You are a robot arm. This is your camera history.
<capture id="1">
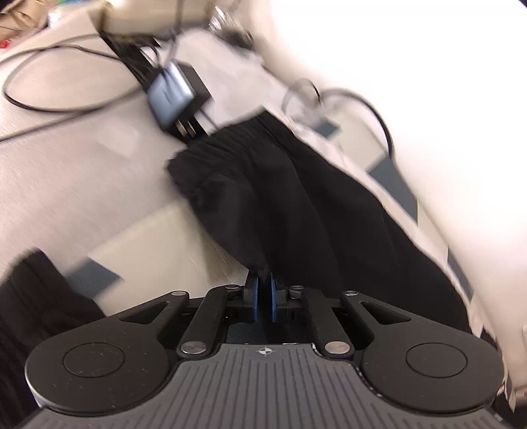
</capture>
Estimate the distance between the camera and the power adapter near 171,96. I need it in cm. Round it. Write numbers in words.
nineteen centimetres
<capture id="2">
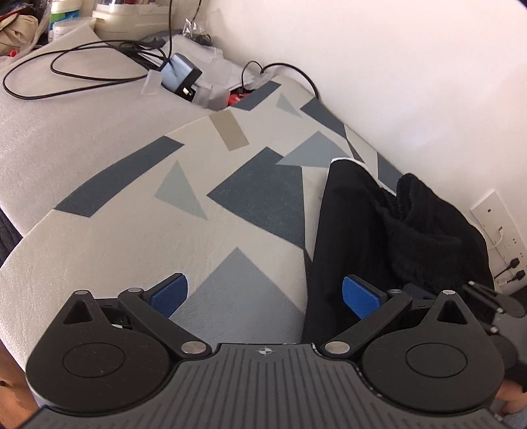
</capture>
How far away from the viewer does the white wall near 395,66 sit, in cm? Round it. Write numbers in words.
thirty-six centimetres
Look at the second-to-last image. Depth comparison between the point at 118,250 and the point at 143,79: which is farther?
the point at 143,79
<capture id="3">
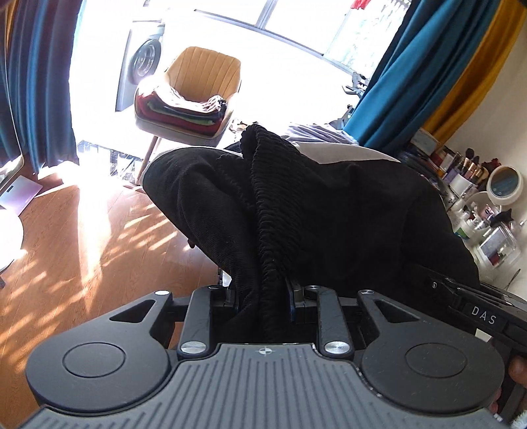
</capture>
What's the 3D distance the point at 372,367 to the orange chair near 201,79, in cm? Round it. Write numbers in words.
one hundred fifty-one centimetres
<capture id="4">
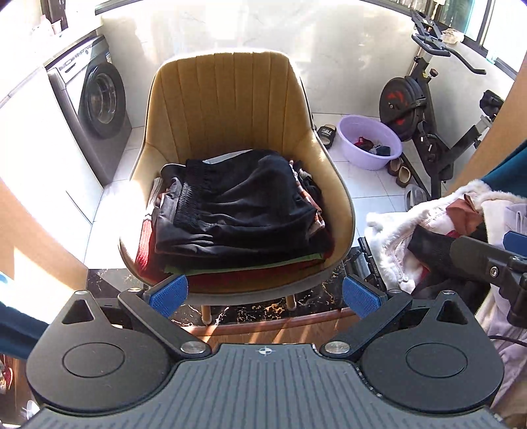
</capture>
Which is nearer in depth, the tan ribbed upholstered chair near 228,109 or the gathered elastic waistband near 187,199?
the gathered elastic waistband
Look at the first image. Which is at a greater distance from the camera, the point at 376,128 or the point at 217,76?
the point at 376,128
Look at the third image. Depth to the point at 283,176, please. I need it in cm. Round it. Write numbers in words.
fourteen centimetres
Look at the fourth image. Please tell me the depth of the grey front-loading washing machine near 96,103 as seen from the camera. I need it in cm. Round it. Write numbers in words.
one hundred five centimetres
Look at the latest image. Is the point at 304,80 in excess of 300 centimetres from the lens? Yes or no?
no
